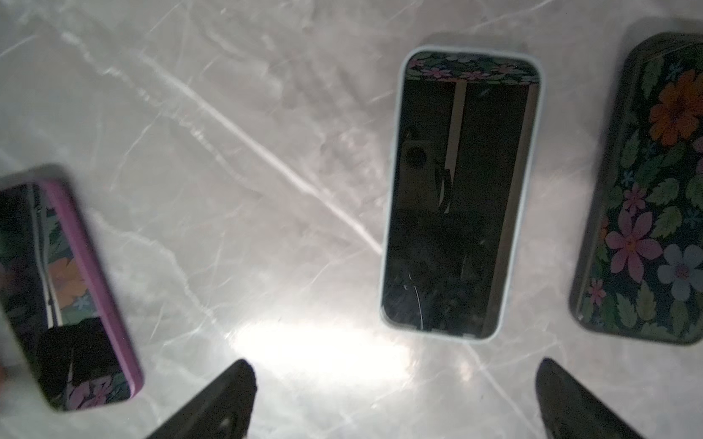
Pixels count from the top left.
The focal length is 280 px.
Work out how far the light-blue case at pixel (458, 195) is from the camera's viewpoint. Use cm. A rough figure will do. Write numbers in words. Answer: Fifteen centimetres.
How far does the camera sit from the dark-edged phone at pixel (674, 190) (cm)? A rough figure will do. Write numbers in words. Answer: Twelve centimetres.
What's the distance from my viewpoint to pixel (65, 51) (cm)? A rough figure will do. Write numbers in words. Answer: Nineteen centimetres.
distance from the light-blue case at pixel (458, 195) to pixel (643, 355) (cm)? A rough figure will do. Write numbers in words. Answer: Fifteen centimetres.
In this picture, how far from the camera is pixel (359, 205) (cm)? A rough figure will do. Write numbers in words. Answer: Seventeen centimetres.
